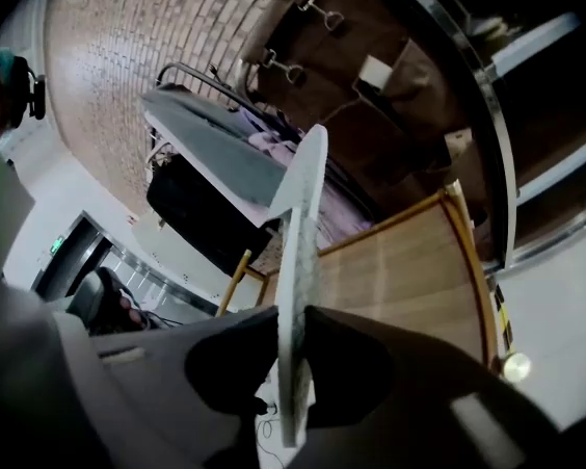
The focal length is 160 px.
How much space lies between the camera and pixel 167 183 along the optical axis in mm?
581

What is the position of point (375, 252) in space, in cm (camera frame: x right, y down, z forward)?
(16.7, 3.7, 29.5)

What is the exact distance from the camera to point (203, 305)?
2142 mm

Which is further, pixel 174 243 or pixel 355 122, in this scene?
pixel 174 243

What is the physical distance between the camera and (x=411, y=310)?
0.18 metres

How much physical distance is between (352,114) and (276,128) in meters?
0.33

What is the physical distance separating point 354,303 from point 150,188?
919 millimetres

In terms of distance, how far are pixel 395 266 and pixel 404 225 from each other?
8.7 centimetres

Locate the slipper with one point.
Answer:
[300,234]

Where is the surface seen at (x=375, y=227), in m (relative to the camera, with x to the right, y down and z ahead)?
(0.179, -0.015, 0.316)

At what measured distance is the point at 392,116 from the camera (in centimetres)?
17.2

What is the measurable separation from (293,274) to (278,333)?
3.9 cm

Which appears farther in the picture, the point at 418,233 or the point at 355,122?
the point at 418,233

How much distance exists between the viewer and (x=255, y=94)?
9.59 inches

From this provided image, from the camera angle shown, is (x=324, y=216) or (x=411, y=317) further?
(x=324, y=216)

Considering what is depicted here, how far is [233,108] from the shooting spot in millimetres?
423

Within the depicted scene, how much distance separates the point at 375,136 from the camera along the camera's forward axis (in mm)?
216

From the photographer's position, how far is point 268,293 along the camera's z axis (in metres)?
0.55
